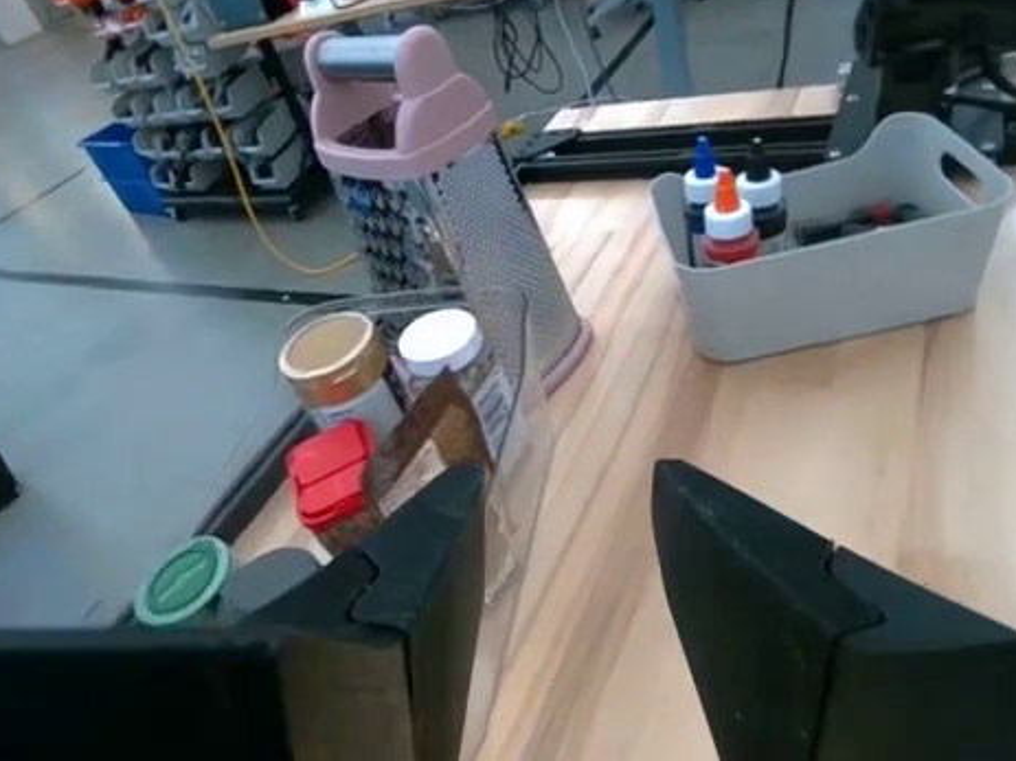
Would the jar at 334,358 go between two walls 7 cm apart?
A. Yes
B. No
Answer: A.
